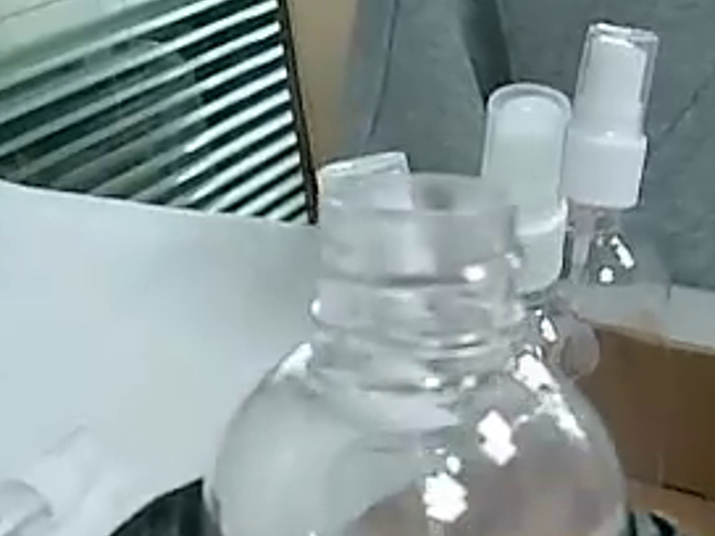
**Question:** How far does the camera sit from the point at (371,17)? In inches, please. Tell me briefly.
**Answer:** Roughly 20.3 in.

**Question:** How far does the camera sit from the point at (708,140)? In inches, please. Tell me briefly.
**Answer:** Roughly 17.2 in.

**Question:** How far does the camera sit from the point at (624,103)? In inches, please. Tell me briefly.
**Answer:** Roughly 11.0 in.

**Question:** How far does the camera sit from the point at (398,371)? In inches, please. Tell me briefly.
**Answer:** Roughly 4.6 in.

